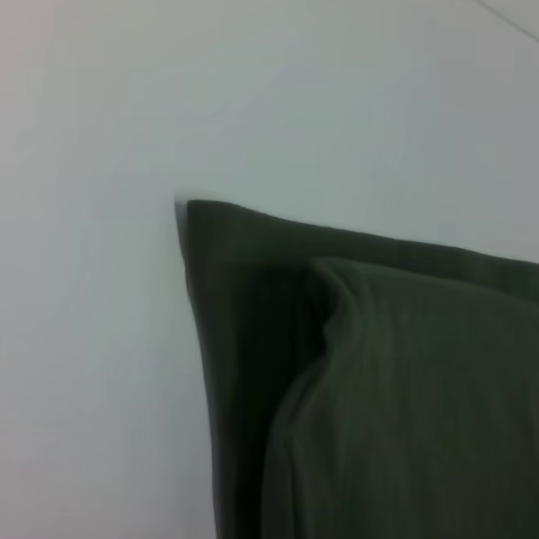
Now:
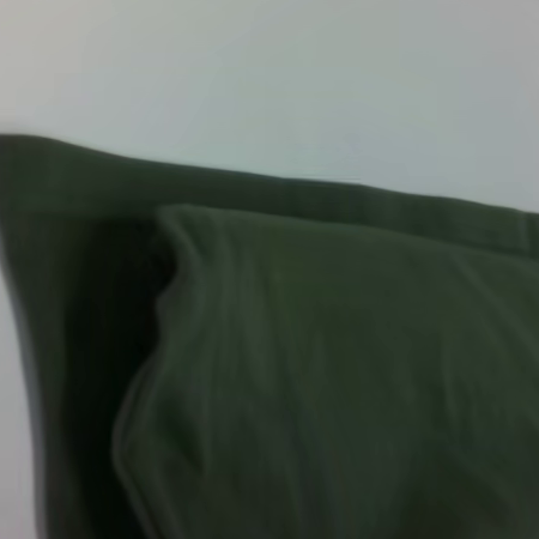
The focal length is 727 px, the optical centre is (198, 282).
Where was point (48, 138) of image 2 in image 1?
[226, 202]
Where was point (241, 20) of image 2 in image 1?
[368, 108]
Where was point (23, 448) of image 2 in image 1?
[206, 447]
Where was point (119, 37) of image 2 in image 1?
[276, 122]
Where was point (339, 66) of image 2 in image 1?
[444, 147]
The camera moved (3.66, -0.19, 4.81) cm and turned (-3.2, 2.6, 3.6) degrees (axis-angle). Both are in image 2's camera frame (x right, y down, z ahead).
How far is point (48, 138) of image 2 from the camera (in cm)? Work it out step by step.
Match in image 1: (226, 202)
Lens distortion: small
With the camera's turn undone = (226, 202) rotated by (3.2, -2.6, -3.6) degrees = (187, 160)
Disparity in x = 187 - 48 = 139 px
Pixels from centre = 187 - 198 = -11 px
Depth = (focal length * move right - pixels from centre * move ahead) / disparity = (727 * 3.66 - (-11) * 4.81) / 139 = (2660.82 - (-52.91)) / 139 = 2713.73 / 139 = 19.5 cm
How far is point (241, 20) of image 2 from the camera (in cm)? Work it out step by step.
Match in image 1: (368, 108)
Lens distortion: small
With the camera's turn undone = (368, 108) rotated by (3.2, -2.6, -3.6) degrees = (323, 57)
Disparity in x = 323 - 241 = 82 px
Pixels from centre = 323 - 198 = 125 px
Depth = (focal length * move right - pixels from centre * move ahead) / disparity = (727 * 3.66 - 125 * 4.81) / 82 = (2660.82 - 601.25) / 82 = 2059.57 / 82 = 25.1 cm
